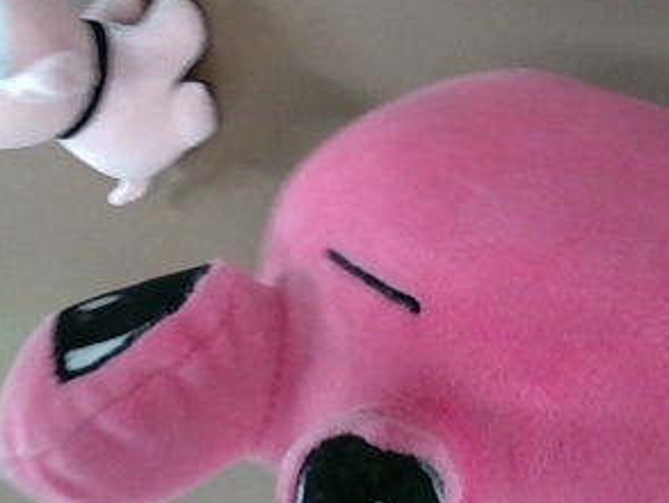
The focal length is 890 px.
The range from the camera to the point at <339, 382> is 18.9 cm.
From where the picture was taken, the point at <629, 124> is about 24.9 cm away.
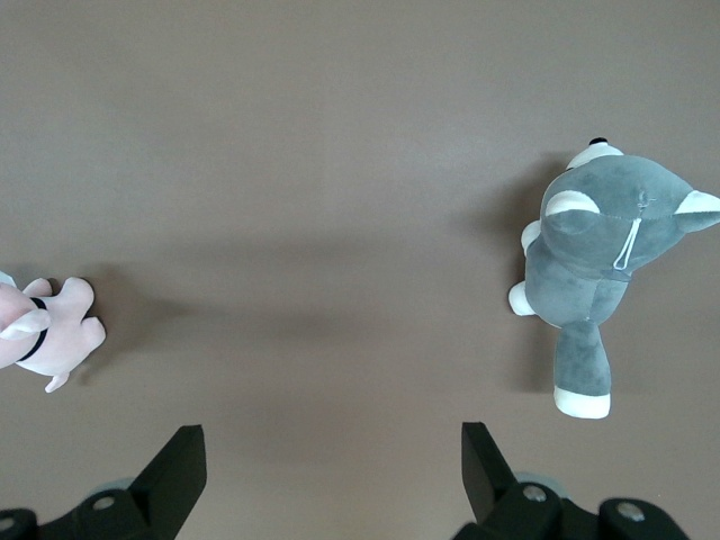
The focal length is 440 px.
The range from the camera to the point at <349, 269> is 53.4 cm.
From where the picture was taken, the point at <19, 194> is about 54.7 cm away.
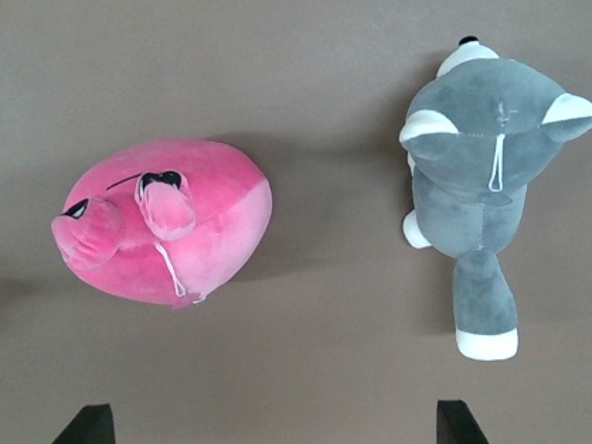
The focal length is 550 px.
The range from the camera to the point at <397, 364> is 59.8 cm.
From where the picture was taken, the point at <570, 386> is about 59.0 cm away.
